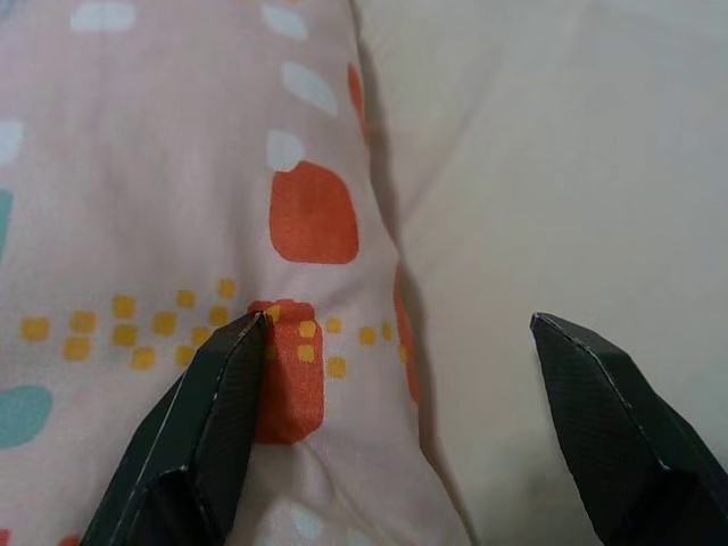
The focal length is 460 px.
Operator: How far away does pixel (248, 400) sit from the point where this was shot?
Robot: ~9.4 cm
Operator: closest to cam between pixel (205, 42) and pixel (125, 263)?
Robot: pixel (125, 263)
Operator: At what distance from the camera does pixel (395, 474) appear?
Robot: ~10.8 cm
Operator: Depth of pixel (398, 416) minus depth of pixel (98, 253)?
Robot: ~2.2 cm
